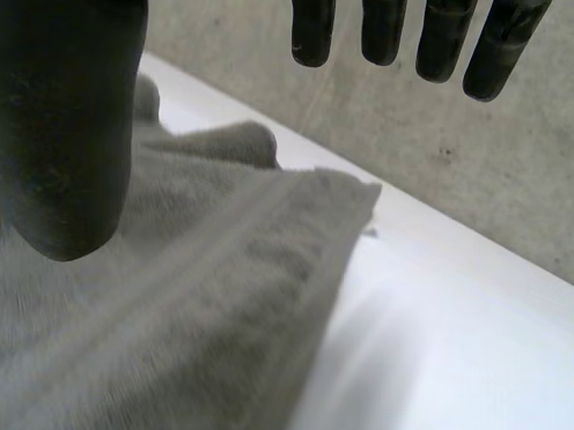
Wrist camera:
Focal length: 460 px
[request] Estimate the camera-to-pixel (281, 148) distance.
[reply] 60.3 centimetres
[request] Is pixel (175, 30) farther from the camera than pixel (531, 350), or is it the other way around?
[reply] pixel (175, 30)
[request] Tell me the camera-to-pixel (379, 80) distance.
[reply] 62.9 centimetres
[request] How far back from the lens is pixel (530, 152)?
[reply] 55.8 centimetres
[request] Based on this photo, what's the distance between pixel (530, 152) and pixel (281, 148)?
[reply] 31.6 centimetres
